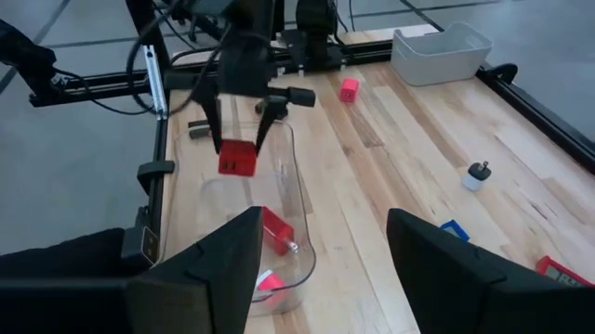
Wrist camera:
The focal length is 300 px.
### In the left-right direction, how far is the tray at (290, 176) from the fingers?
2.3 cm left

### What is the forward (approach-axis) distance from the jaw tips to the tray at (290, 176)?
approximately 38.7 cm

